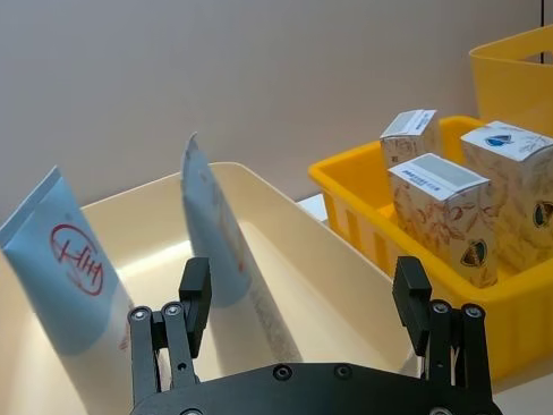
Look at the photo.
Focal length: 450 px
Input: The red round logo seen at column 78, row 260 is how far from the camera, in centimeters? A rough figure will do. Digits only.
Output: 22
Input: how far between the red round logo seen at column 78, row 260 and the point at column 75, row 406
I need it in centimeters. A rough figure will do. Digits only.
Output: 17
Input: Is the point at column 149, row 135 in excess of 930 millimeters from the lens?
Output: Nope.
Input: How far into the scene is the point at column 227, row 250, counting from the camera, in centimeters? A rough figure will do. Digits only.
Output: 20
